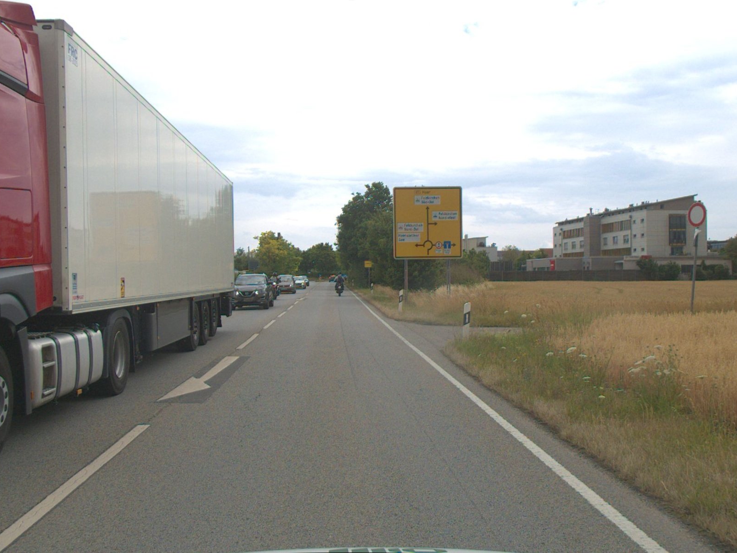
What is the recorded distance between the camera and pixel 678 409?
7904 mm

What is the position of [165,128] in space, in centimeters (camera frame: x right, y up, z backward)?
(-337, 234, -1226)

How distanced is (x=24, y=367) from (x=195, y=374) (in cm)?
470

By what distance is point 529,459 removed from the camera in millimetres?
6298

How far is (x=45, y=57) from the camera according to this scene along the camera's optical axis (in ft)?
24.5

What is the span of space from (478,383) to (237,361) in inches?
181

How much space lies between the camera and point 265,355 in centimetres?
1394

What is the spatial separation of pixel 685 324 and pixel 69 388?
10009 millimetres

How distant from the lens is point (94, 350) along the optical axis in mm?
8469

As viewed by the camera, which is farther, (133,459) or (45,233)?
(45,233)

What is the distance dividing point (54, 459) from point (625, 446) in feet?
15.6

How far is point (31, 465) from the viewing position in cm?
589

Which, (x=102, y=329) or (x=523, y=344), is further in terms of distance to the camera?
(x=523, y=344)

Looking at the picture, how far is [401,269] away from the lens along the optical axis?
141ft

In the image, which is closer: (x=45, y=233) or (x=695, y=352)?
(x=45, y=233)

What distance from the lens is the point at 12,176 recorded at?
6.64 metres

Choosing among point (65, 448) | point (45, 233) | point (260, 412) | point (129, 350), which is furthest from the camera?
point (129, 350)

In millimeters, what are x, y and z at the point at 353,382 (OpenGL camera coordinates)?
(-213, -1435, -10580)

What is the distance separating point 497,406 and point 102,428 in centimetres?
439

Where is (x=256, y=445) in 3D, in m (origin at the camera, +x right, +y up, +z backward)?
(-1.00, -1.44, -6.64)

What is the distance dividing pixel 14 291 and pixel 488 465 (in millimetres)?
4280

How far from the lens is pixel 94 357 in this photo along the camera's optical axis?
8.49m

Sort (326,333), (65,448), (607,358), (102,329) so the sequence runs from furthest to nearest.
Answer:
(326,333), (607,358), (102,329), (65,448)
